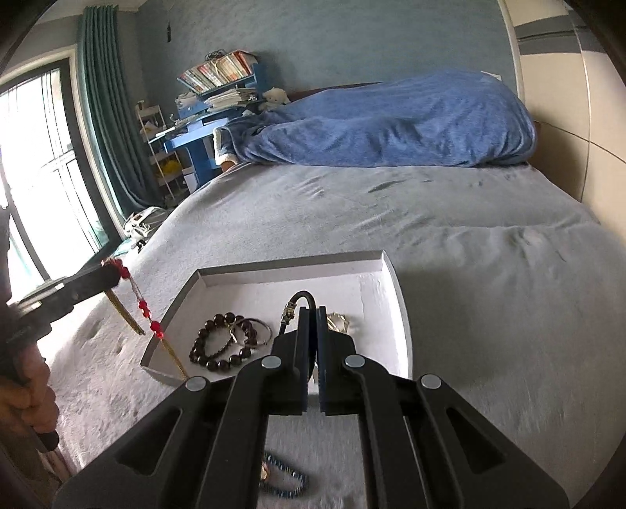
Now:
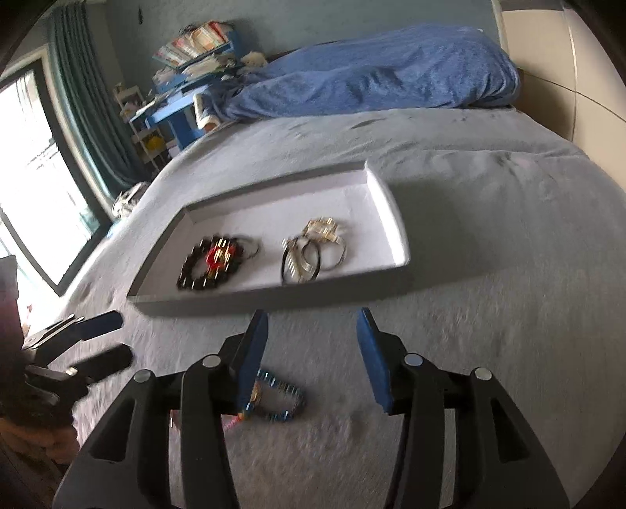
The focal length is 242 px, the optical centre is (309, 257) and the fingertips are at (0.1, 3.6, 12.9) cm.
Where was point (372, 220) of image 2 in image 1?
[383, 318]
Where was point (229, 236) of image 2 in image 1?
[243, 317]
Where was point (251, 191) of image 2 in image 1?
[266, 267]
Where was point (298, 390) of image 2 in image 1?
[302, 476]
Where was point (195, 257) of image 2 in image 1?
[208, 330]
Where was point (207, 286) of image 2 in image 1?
[221, 367]
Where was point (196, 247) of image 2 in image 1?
[210, 321]
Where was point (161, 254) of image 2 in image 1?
[174, 319]
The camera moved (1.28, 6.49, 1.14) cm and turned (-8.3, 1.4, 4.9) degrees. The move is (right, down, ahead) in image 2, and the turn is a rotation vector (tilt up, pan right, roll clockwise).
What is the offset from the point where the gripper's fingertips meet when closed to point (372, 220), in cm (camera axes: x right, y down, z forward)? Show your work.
In image 1: (383, 318)
Lens distortion: too large to triangulate
Estimated depth ≈ 25.8 cm
Right of the camera ≈ 6.9 cm
Down from the camera ≈ -4.1 cm
From the fingertips = (right, down, depth) − fingertips = (6.9, -4.1, 25.8) − (0.1, 3.6, 12.9) = (6.8, -7.7, 12.9) cm
Between the fingers? no
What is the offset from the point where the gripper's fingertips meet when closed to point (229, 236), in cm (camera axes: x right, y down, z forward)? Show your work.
In image 1: (243, 317)
Lens distortion: too large to triangulate
Estimated depth ≈ 28.3 cm
Right of the camera ≈ -9.8 cm
Down from the camera ≈ -2.5 cm
From the fingertips = (right, down, depth) − fingertips = (-9.8, -2.5, 28.3) − (0.1, 3.6, 12.9) = (-9.9, -6.1, 15.4) cm
Between the fingers? no
